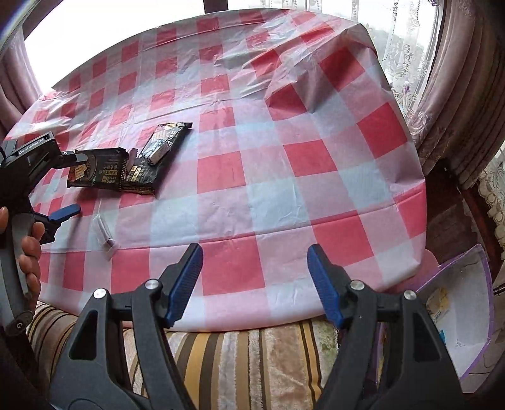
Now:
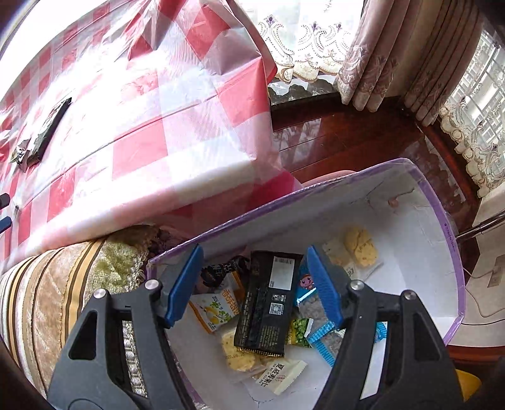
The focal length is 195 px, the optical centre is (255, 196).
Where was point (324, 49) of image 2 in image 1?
hidden
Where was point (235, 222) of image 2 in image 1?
hidden
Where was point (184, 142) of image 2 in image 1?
[383, 245]
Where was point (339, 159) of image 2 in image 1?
hidden
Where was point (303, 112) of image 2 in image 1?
hidden
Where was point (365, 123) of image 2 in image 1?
hidden
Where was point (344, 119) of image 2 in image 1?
hidden
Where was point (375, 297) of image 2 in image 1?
on the gripper
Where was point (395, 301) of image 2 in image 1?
on the gripper
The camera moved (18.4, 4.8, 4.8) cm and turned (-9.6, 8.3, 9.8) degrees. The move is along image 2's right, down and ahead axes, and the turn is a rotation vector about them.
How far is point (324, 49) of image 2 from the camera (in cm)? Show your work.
In image 1: hidden, so can't triangulate
Depth by eye ≈ 73.3 cm
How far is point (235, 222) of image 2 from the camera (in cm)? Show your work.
In image 1: hidden, so can't triangulate
Depth by eye ≈ 16.2 cm
